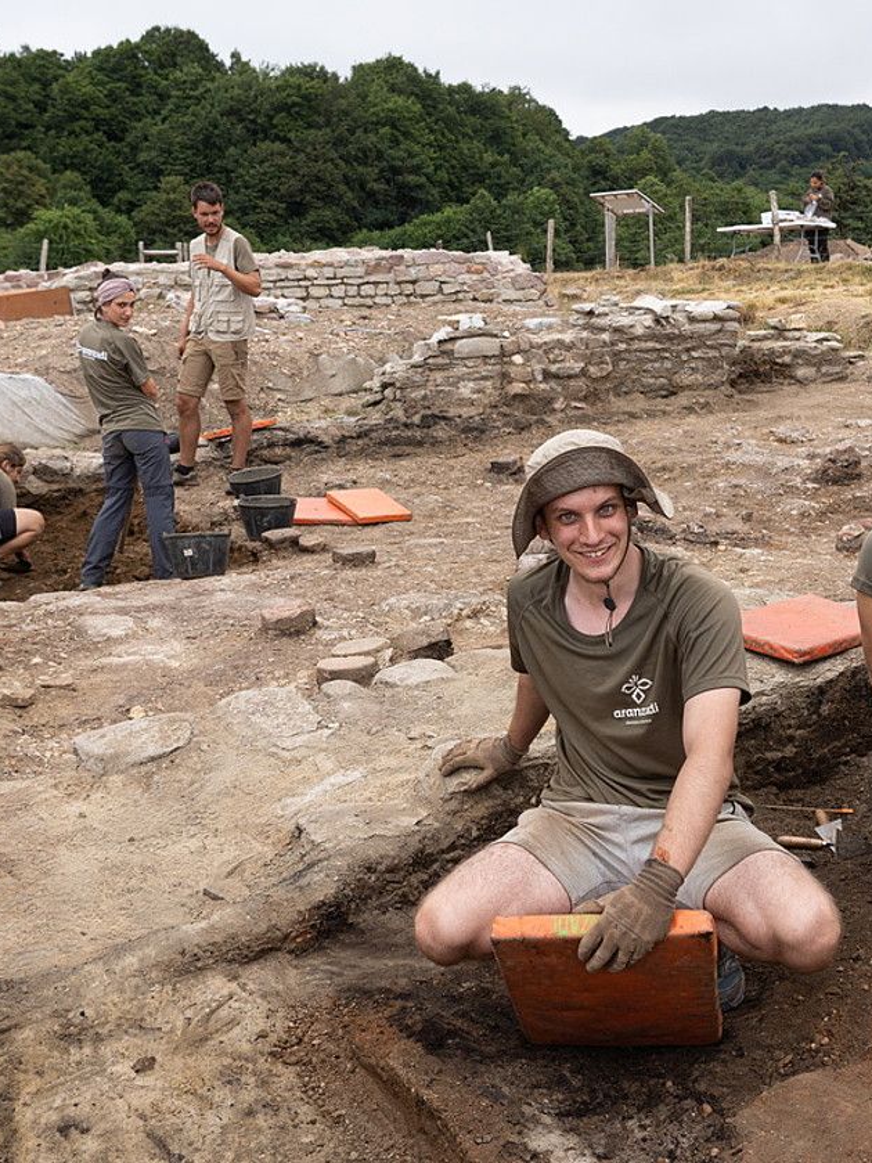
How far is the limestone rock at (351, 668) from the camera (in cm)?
489.1
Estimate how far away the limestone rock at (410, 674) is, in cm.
471.9
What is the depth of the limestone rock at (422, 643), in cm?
524.4
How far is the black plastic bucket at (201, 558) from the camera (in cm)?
739.8
